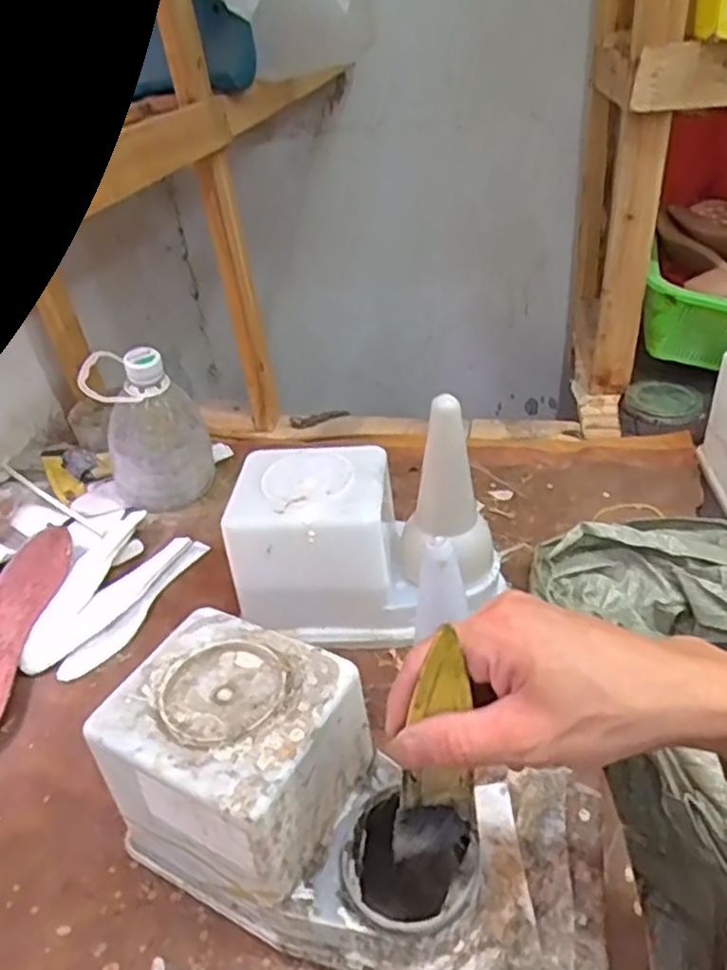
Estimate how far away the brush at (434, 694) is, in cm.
31.2
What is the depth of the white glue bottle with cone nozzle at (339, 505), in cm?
52.6
